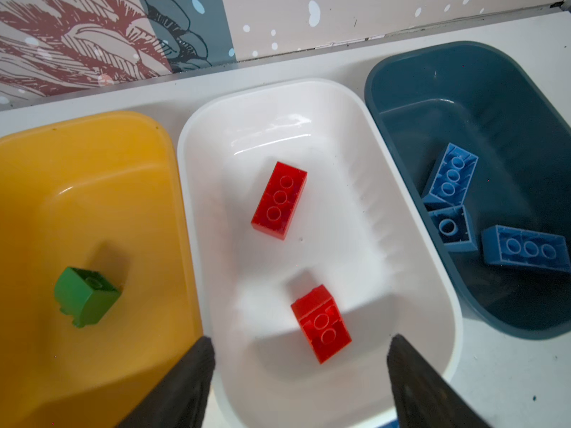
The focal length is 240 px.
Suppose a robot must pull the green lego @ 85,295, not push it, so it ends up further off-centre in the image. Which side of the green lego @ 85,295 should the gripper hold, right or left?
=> left
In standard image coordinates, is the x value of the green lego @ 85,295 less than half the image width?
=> yes
